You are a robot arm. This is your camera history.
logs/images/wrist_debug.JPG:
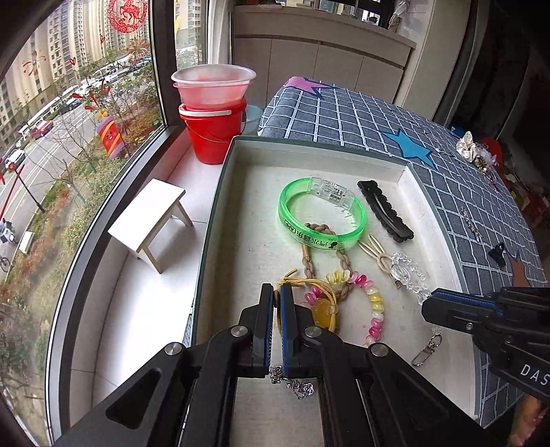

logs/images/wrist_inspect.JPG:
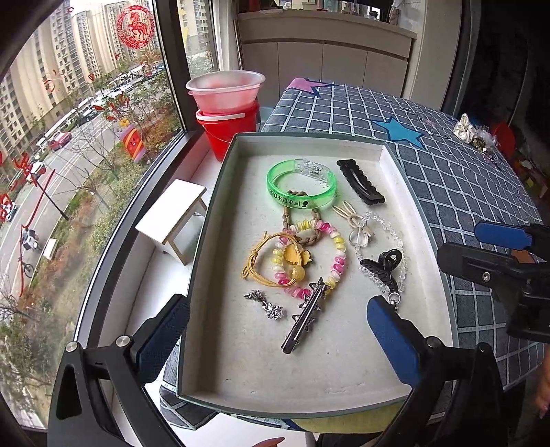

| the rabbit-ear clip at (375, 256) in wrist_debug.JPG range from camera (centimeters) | 16.5 |
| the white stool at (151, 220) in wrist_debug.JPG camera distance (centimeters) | 60.6 |
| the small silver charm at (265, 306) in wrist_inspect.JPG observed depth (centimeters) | 16.3 |
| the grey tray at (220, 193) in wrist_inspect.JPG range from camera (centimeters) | 20.7 |
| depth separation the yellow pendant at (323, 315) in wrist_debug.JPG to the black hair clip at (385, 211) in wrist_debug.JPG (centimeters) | 6.5 |
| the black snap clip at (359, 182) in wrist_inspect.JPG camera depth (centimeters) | 23.4 |
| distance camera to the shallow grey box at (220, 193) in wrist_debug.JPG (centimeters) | 15.4 |
